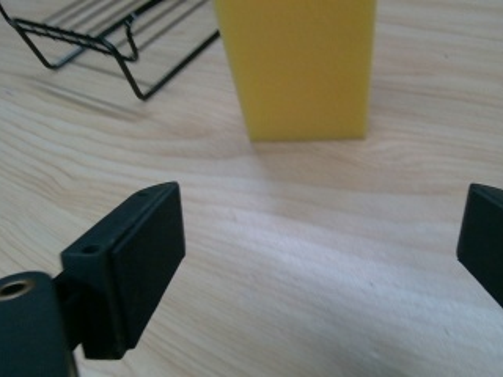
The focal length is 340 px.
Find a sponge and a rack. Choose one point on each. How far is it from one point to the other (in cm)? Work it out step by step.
Sponge: at (297, 66), depth ≈ 16.3 cm
Rack: at (104, 41), depth ≈ 20.9 cm
Gap across the image ≈ 12.3 cm
Depth gap = 20.9 − 16.3 = 4.6 cm
Distance = √(gap across the image² + depth gap²) = √(12.3² + 4.6²) = 13.1 cm
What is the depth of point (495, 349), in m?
0.130
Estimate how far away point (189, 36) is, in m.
0.294
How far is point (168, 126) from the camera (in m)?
0.225
